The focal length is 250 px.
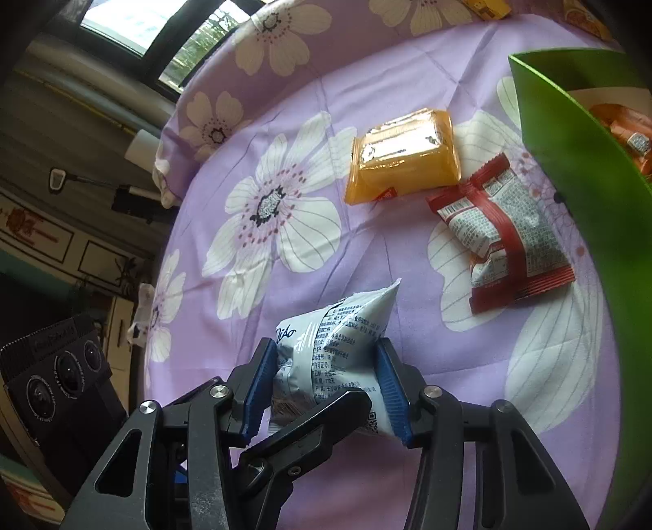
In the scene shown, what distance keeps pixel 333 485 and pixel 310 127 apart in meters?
0.35

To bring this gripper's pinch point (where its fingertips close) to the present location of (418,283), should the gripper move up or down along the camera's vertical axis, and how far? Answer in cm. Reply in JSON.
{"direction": "up", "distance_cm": 3.4}

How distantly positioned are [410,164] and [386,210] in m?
0.04

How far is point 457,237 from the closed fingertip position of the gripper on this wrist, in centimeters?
9.8

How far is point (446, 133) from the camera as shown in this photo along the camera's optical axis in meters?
0.13

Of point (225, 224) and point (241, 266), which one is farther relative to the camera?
point (225, 224)

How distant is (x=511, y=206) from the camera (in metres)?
0.10

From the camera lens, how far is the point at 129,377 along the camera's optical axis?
1.42 m

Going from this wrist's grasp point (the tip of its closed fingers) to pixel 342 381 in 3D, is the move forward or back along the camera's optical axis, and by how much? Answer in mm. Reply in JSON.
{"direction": "back", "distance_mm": 32}

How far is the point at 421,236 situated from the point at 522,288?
0.07m

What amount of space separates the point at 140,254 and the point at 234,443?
2488 mm

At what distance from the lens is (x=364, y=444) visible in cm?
11.9

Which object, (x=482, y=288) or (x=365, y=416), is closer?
(x=365, y=416)

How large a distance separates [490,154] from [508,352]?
5.00 inches

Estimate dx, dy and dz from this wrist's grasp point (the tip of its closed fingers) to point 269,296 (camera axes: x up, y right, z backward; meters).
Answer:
(0.021, -0.049, -0.085)

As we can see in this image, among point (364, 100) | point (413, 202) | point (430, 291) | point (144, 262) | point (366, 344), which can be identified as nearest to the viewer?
point (366, 344)

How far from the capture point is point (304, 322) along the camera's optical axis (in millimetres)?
114

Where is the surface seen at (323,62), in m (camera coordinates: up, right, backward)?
(0.398, -0.002, -0.335)

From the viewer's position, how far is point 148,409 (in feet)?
0.20

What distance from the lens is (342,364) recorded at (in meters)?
0.10

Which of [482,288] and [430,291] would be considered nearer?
[482,288]

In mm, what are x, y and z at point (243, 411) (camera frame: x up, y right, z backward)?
(-44, -26, -71)

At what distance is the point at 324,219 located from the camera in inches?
8.14

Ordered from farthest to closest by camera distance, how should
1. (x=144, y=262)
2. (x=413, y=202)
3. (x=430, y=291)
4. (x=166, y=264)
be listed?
(x=144, y=262) → (x=166, y=264) → (x=413, y=202) → (x=430, y=291)

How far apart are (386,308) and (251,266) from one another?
17.2cm

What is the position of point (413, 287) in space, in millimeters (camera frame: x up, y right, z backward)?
(-5, 52, -141)

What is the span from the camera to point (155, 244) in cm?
182.4
